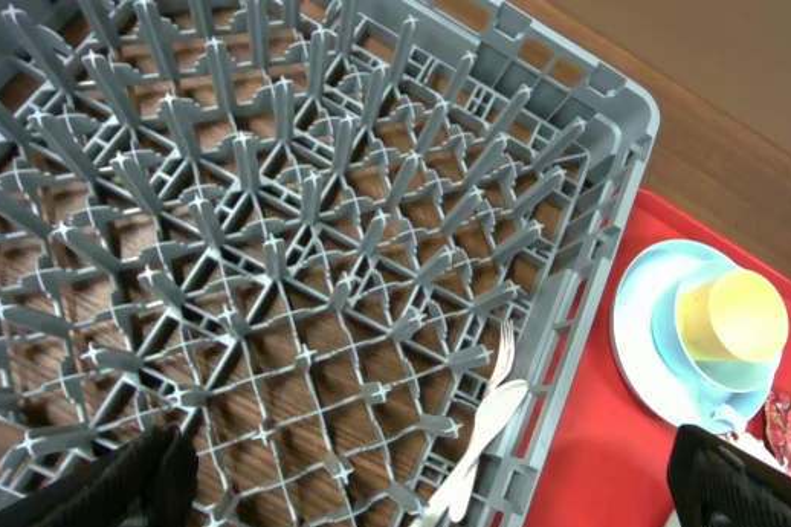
Placing a thin print of this photo face down on a lightbox and looking down through the paper, which side would the yellow cup appear on: left or right?
left
Turning the camera which way, left or right, would succeed in moving the yellow cup toward the centre of the frame?
right
